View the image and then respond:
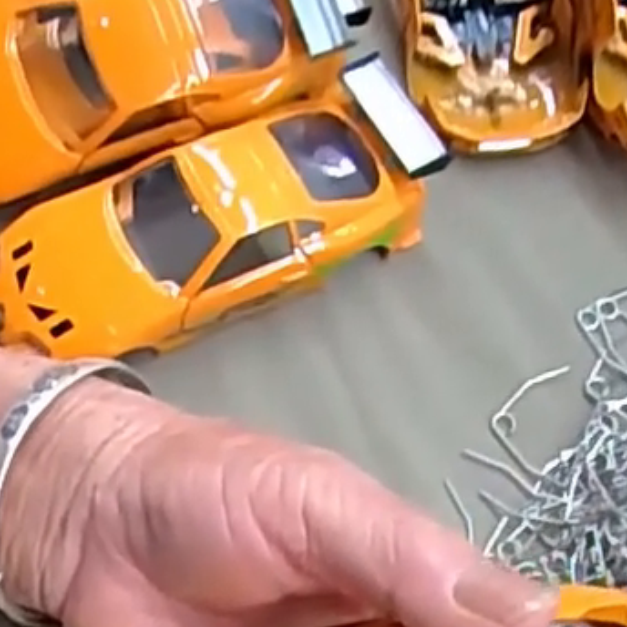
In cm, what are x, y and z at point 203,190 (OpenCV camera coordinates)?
(-3.2, -3.6, 33.6)

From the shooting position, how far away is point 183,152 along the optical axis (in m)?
0.326

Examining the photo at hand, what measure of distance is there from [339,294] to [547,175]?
81 millimetres

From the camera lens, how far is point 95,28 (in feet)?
1.126

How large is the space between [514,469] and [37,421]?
131mm

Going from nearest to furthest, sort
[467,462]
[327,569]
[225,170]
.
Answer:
[327,569] → [467,462] → [225,170]

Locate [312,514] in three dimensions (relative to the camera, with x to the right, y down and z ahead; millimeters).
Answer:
(0, 38, 214)

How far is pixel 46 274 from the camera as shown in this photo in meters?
0.314

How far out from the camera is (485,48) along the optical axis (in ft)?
1.241

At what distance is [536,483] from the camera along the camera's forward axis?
0.305 metres

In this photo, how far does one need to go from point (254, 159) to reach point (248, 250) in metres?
0.039

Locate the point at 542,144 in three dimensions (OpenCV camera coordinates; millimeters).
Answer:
(73, -54, 362)

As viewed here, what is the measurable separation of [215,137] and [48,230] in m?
0.055

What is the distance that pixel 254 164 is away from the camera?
347mm

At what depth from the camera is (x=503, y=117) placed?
368 millimetres

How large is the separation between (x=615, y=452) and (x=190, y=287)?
123 mm

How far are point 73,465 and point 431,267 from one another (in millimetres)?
140

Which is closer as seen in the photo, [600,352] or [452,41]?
[600,352]

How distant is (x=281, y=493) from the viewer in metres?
0.218

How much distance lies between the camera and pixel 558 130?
36.1 centimetres

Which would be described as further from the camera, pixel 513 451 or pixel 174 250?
pixel 174 250

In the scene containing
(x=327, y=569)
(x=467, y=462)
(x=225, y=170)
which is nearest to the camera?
(x=327, y=569)

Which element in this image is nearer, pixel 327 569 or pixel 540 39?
pixel 327 569
